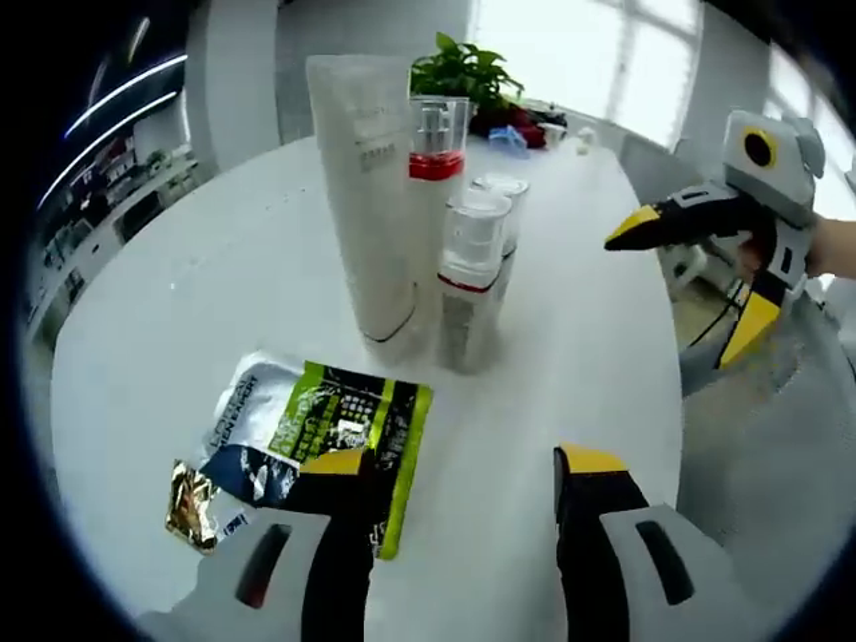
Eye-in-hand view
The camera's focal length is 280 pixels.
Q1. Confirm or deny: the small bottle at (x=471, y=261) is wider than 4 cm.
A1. No.

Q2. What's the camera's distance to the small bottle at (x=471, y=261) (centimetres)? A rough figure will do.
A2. 13

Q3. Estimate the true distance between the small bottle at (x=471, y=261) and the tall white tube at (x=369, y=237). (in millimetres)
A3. 48

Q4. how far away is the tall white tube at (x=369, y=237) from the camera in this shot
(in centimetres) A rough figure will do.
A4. 12

